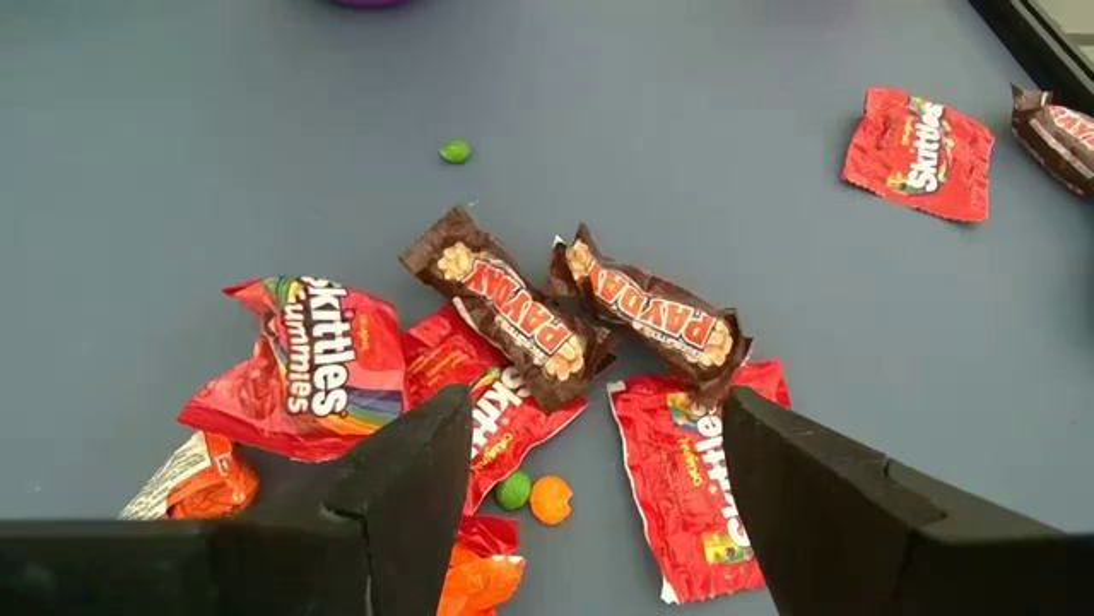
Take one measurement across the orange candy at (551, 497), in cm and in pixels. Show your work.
Actual size ≈ 1.7 cm
Edges: (551, 476), (551, 524)
Apparent size = 524 - 476 = 48 px
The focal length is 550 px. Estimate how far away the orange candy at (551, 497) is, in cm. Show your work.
Depth = focal length × actual size / apparent size = 550 × 1.7 / 48 = 19.5 cm
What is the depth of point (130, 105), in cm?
29.1
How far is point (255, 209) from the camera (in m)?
0.262
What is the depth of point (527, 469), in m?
0.208
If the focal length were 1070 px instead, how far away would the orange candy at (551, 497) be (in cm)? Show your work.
Depth = focal length × actual size / apparent size = 1070 × 1.7 / 48 = 37.9 cm
